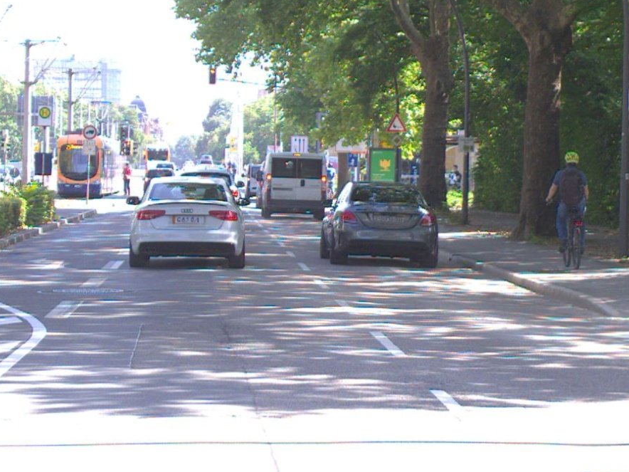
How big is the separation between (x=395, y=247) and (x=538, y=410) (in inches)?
938

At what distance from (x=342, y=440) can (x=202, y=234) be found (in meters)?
22.6

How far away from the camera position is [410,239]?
40.1 metres

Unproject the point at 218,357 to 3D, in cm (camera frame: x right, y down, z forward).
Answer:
(-79, 99, 2002)

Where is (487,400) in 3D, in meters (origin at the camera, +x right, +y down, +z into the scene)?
(1.20, 1.13, 16.94)

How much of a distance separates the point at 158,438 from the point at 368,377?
4.59 meters

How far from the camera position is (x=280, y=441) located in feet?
45.8

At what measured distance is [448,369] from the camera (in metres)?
19.3

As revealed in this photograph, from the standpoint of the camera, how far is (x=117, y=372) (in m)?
18.5

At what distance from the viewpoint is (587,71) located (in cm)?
6503

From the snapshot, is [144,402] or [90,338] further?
[90,338]

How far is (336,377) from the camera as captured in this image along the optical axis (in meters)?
18.3

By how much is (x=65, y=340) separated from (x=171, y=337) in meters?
0.97

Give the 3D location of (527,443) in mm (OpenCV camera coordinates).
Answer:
(1239, 1193, 14206)

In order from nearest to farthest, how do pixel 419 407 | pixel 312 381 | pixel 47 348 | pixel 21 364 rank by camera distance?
pixel 419 407 → pixel 312 381 → pixel 21 364 → pixel 47 348

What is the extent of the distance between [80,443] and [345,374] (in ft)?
16.8

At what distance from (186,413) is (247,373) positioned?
306 centimetres

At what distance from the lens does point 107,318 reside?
82.4ft

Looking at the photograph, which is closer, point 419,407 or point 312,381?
point 419,407

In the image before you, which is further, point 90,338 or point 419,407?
point 90,338

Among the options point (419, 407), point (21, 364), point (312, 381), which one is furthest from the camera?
point (21, 364)

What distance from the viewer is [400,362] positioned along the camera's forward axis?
1989 cm

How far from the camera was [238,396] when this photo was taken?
1663cm
